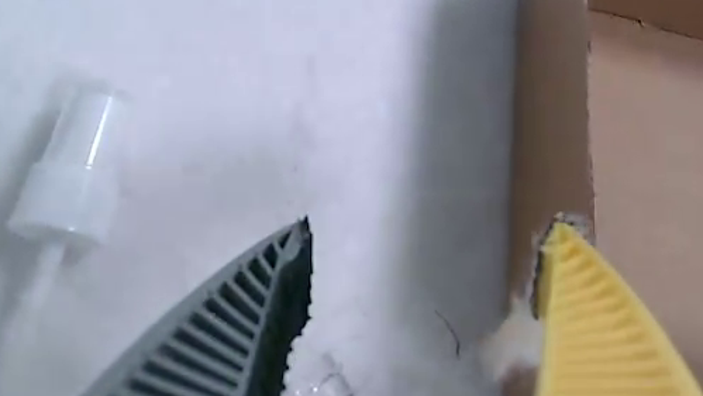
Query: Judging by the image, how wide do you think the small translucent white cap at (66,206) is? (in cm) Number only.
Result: 2.1
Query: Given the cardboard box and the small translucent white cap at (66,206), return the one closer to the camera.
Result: small translucent white cap
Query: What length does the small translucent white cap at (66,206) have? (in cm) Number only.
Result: 4.7
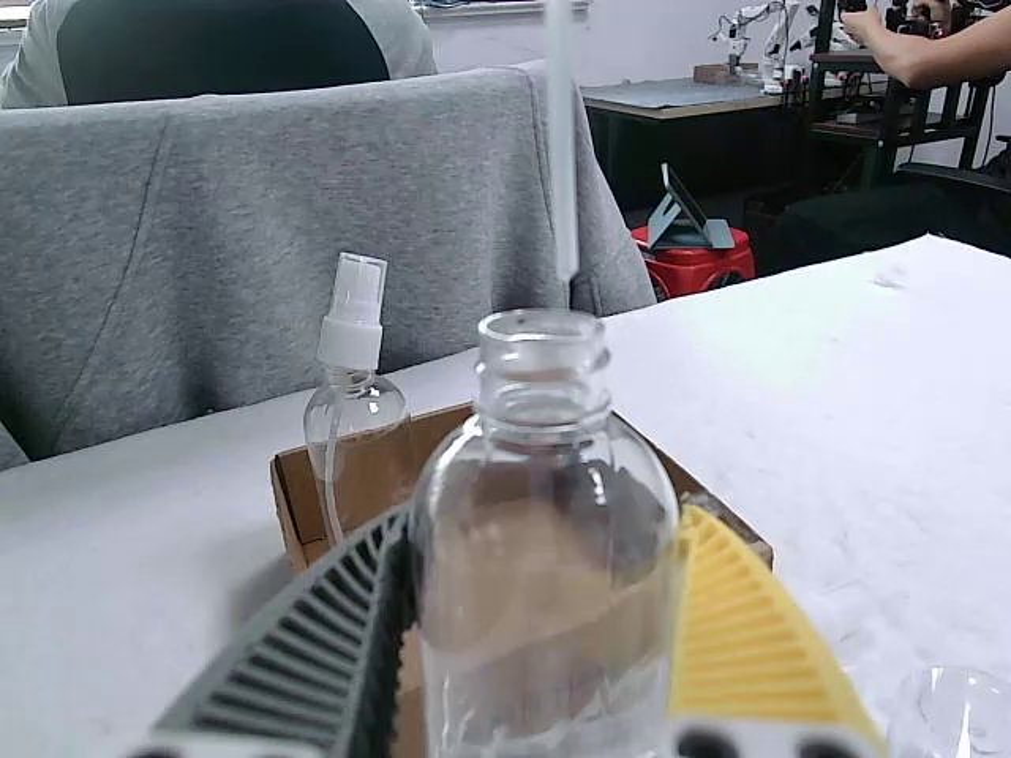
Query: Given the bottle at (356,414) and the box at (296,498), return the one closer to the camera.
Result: bottle
